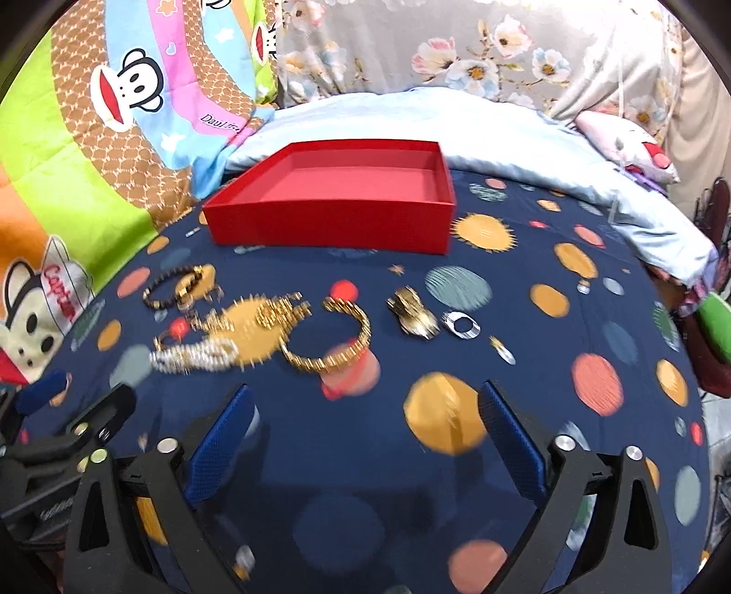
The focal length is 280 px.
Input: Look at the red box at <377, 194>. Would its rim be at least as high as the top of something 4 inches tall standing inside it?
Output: No
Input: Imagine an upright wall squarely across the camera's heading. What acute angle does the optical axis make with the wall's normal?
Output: 44°
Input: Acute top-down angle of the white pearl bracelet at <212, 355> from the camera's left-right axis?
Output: 9°
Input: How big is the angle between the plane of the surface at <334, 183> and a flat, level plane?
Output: 0°
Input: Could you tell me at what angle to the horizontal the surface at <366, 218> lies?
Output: 89°
